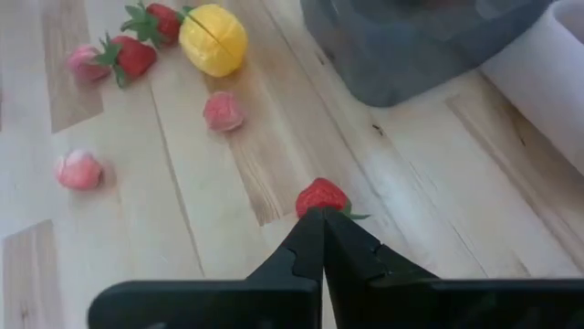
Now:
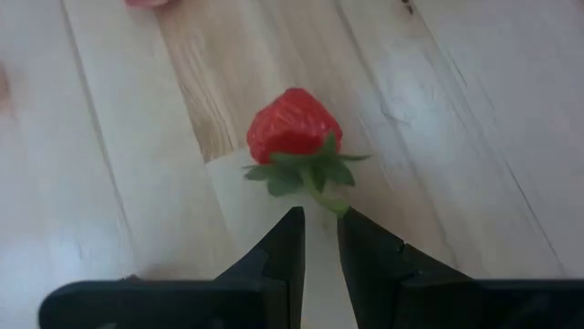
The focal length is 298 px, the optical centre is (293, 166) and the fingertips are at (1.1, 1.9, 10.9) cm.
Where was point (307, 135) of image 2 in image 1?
[333, 204]
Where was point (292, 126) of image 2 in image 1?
[324, 198]
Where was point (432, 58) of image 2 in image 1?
[397, 160]
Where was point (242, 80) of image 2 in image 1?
[283, 174]
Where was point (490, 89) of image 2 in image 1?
[432, 176]
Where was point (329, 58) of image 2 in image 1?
[337, 160]
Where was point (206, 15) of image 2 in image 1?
[258, 136]
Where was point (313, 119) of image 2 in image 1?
[336, 194]
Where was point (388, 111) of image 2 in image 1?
[375, 191]
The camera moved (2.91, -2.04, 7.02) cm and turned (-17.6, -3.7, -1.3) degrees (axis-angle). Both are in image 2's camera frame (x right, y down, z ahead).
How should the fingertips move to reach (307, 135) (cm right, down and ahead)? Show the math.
Same point in image 1: (333, 204)
Lens distortion: small
With the camera's turn undone = (333, 204) rotated by (17.6, 3.7, 1.3) degrees = (353, 113)
Disparity in x = 353 - 307 = 46 px
Pixels from centre = 353 - 293 = 60 px
Depth = (focal length * move right - pixels from centre * move ahead) / disparity = (298 * 2.91 - 60 * 7.02) / 46 = (867.18 - 421.2) / 46 = 445.98 / 46 = 9.7 cm
Right of the camera = (x - centre x) * depth / focal length = (307 - 293) * 9.7 / 298 = 0.5 cm
Down from the camera = (y - centre y) * depth / focal length = (135 - 166) * 9.7 / 298 = -1.0 cm
From the fingertips = (right, down, depth) - fingertips = (0.5, -1.0, 9.7) - (1.1, 1.9, 10.9) = (-0.6, -2.9, -1.2) cm
Would closing now pinch that exact spot? no
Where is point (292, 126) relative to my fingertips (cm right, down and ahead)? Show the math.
Same point in image 1: (324, 198)
Lens distortion: small
With the camera's turn undone = (324, 198) rotated by (17.6, 3.7, 1.3) degrees = (345, 106)
Disparity in x = 345 - 292 = 53 px
Pixels from centre = 345 - 293 = 52 px
Depth = (focal length * move right - pixels from centre * move ahead) / disparity = (298 * 2.91 - 52 * 7.02) / 53 = (867.18 - 365.04) / 53 = 502.14 / 53 = 9.5 cm
Right of the camera = (x - centre x) * depth / focal length = (292 - 293) * 9.5 / 298 = 0.0 cm
Down from the camera = (y - centre y) * depth / focal length = (126 - 166) * 9.5 / 298 = -1.3 cm
From the fingertips = (right, down, depth) - fingertips = (0.0, -1.3, 9.5) - (1.1, 1.9, 10.9) = (-1.1, -3.2, -1.4) cm
Would closing now pinch that exact spot? no
